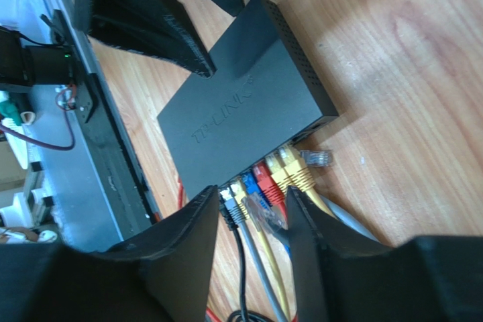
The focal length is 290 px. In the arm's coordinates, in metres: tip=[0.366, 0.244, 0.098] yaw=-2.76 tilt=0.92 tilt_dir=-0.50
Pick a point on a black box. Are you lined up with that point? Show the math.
Black box: pixel (240, 112)
Going straight down, the gripper lands at: (322, 164)
Gap right in the picture ≈ -0.059 m
Gap up in the picture ≈ 0.036 m
Picture right, in the arm's axes = (cos(yaw), sin(yaw)) = (cos(-2.76), sin(-2.76)) = (-0.928, -0.372)
Picture up, in the arm's axes = (-sin(yaw), cos(yaw)) = (0.372, -0.928)
Move = gap right * picture right + gap up * picture up = -0.059 * (-0.928, -0.372) + 0.036 * (0.372, -0.928) = (0.068, -0.011) m
New position = tip + move = (0.366, 0.244) + (0.068, -0.011) = (0.434, 0.233) m
Length of the move = sqrt(0.068^2 + (-0.011)^2) = 0.069 m
Lined up (within 0.02 m)? 0.069 >= 0.02, so no
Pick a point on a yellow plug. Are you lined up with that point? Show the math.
Yellow plug: pixel (296, 168)
Going straight down, the gripper lands at: (322, 164)
Gap right in the picture ≈ -0.012 m
Gap up in the picture ≈ -0.001 m
Picture right, in the arm's axes = (cos(yaw), sin(yaw)) = (cos(-2.76), sin(-2.76)) = (-0.928, -0.372)
Picture up, in the arm's axes = (-sin(yaw), cos(yaw)) = (0.372, -0.928)
Move = gap right * picture right + gap up * picture up = -0.012 * (-0.928, -0.372) + (-0.001) * (0.372, -0.928) = (0.011, 0.005) m
New position = tip + move = (0.366, 0.244) + (0.011, 0.005) = (0.377, 0.249) m
Length of the move = sqrt(0.011^2 + 0.005^2) = 0.012 m
Lined up (within 0.02 m)? 0.012 < 0.02, so yes
